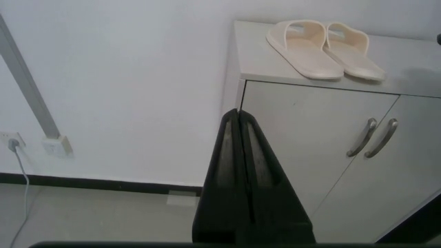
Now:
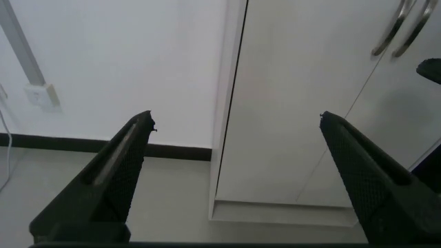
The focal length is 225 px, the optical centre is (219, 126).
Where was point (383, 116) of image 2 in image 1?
[360, 192]
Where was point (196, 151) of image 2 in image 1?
[197, 188]
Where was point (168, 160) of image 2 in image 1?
[171, 195]
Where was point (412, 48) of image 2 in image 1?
[381, 151]
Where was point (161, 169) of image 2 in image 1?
[165, 205]
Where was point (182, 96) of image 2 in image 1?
[184, 146]
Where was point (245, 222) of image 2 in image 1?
out of view
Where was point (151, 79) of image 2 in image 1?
[155, 133]
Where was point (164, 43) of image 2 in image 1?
[167, 105]
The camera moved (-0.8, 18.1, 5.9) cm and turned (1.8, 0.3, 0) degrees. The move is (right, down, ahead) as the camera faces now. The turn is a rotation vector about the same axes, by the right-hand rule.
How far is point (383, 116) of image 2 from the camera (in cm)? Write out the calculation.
In image 1: (360, 192)
Lens distortion: small
Corrected for the turn = (360, 192) rotated by (-1.8, -0.3, 0) degrees = (360, 200)
Parallax in y = 200 - 116 = 84 px
Pixels from centre = 200 - 126 = 74 px
Depth = (focal length × move down - pixels from centre × move ahead) / parallax = (225 × 18.1 - 74 × 5.9) / 84 = (4072.5 - 436.6) / 84 = 3635.9 / 84 = 43.3 cm
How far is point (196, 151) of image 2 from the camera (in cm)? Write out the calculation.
In image 1: (197, 188)
Lens distortion: small
Corrected for the turn = (197, 188) rotated by (-1.8, -0.3, 0) degrees = (196, 196)
Parallax in y = 196 - 151 = 45 px
Pixels from centre = 196 - 126 = 70 px
Depth = (focal length × move down - pixels from centre × move ahead) / parallax = (225 × 18.1 - 70 × 5.9) / 45 = (4072.5 - 413) / 45 = 3659.5 / 45 = 81.3 cm
